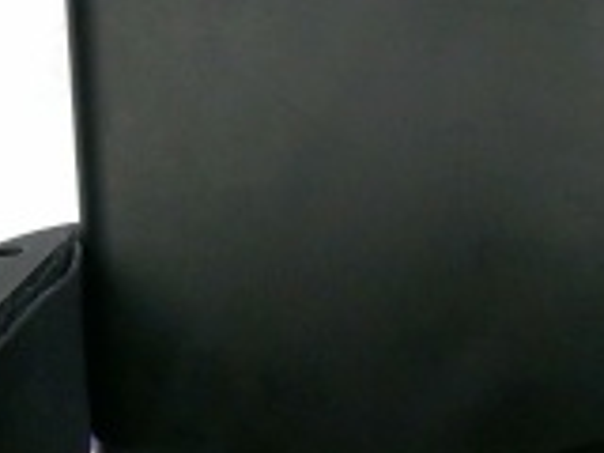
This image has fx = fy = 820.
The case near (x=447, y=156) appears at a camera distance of 8 centimetres.
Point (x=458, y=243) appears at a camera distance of 8 centimetres.
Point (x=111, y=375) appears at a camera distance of 8 centimetres.
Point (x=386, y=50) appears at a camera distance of 7 centimetres.
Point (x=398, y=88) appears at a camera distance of 8 centimetres.
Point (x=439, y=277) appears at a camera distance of 8 centimetres.
